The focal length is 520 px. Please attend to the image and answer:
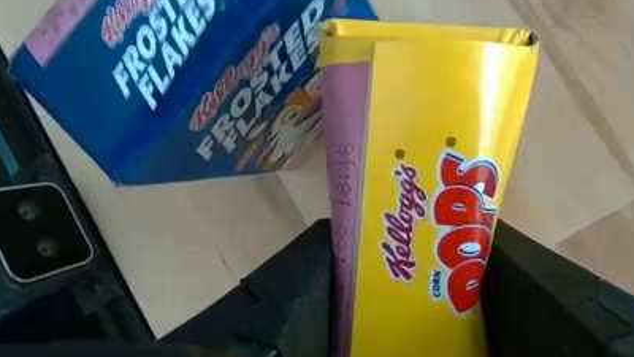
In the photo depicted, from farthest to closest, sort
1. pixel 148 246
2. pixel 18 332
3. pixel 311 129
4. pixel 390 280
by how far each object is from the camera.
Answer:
pixel 18 332 → pixel 148 246 → pixel 311 129 → pixel 390 280

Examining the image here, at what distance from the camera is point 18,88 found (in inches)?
10.70

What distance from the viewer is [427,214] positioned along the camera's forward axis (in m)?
0.083

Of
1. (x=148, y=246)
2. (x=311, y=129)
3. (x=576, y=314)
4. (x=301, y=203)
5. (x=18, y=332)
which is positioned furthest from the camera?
(x=18, y=332)

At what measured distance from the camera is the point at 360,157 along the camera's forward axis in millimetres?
86

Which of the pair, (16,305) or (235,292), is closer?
(235,292)

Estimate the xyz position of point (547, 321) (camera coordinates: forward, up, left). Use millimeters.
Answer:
(69, -20, -32)

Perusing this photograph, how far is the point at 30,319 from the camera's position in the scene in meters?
0.274

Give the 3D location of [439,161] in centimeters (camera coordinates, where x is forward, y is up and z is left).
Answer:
(8.3, 0.3, -2.0)

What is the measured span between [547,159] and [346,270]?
15.0cm

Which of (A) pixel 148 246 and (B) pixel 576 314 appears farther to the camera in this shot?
(A) pixel 148 246

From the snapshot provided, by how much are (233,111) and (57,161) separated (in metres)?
0.171

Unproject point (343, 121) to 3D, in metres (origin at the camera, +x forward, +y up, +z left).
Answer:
(0.087, 0.010, -0.005)

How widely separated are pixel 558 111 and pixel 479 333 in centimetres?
14.7

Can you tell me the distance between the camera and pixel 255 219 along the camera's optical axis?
241 mm

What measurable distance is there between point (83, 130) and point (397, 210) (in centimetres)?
7.3

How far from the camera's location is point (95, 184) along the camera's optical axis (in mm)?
262

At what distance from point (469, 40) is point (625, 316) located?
47 millimetres

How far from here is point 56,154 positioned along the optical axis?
26.9 cm

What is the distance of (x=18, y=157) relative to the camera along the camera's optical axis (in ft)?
0.890

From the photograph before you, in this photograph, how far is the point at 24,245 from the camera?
0.223 metres

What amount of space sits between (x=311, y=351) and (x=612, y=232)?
0.563 feet

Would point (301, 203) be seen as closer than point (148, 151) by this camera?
No
